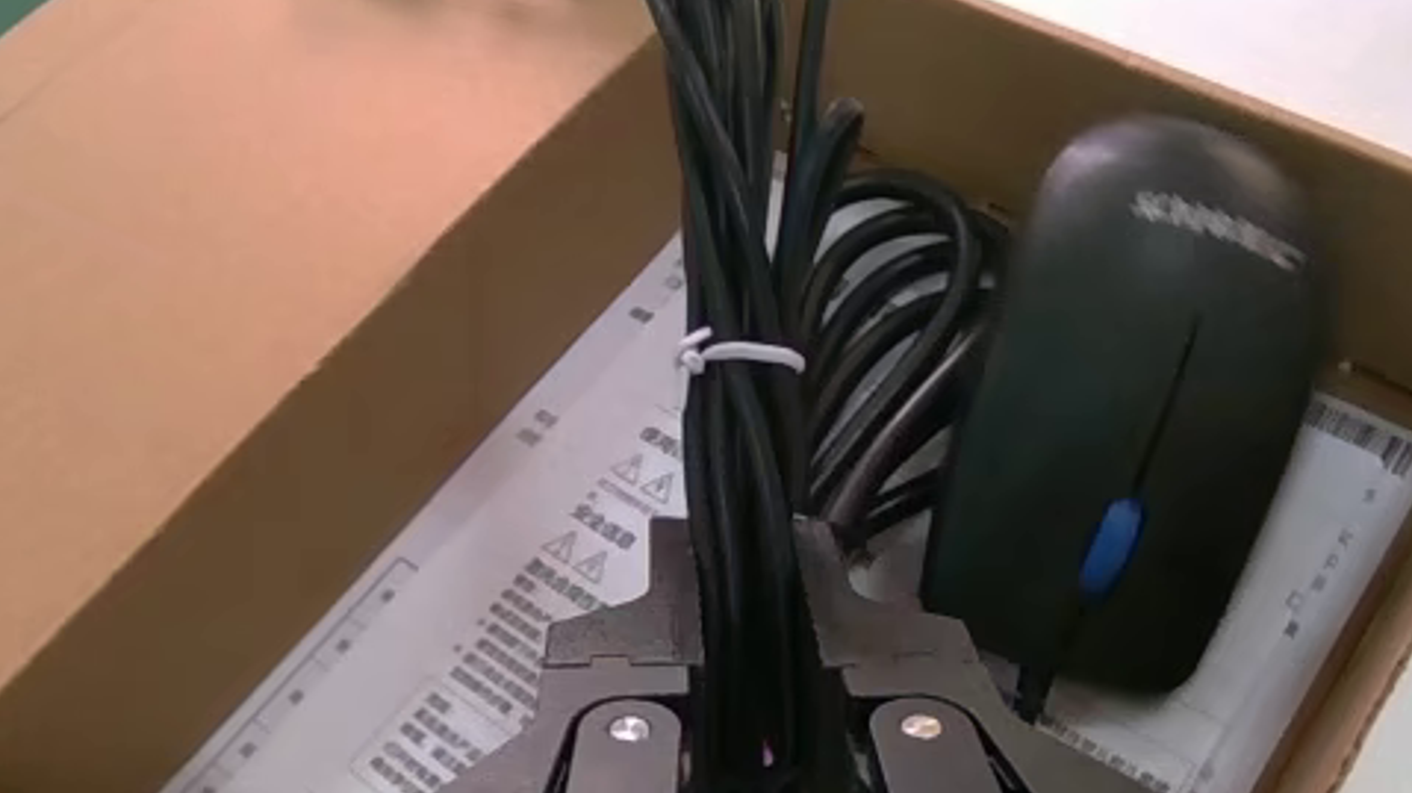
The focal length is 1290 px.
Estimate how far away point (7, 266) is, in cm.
28.9
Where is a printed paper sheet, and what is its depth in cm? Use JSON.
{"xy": [405, 673], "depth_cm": 26.8}
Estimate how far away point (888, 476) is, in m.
0.257
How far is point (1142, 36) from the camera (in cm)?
34.9
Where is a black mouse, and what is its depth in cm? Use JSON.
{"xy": [1142, 390], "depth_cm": 21.4}
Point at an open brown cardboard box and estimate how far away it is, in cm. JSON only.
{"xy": [54, 434], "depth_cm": 25.9}
